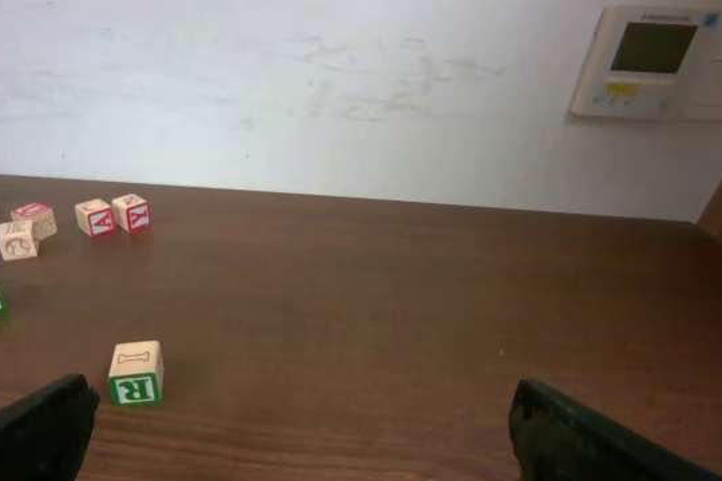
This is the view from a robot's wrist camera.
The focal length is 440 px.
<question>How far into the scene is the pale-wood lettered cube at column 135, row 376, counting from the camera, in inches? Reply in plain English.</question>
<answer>Seen from the camera, the pale-wood lettered cube at column 135, row 376 lies at a depth of 11.0 in.</answer>
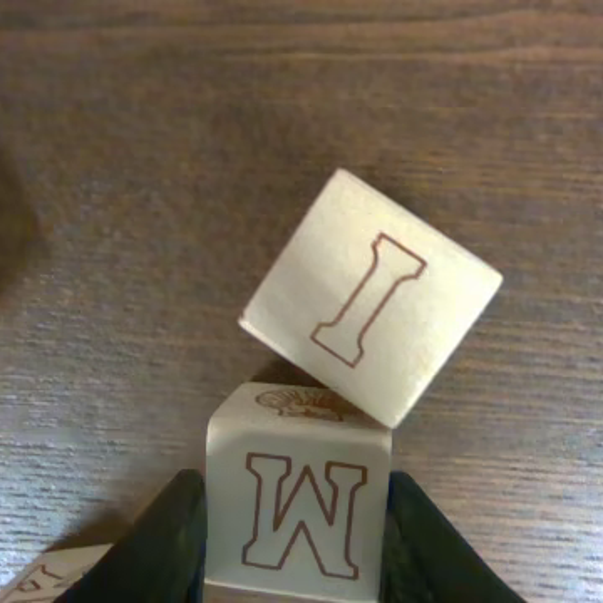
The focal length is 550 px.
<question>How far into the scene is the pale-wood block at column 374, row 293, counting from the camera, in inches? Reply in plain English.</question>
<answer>Seen from the camera, the pale-wood block at column 374, row 293 lies at a depth of 3.3 in.</answer>
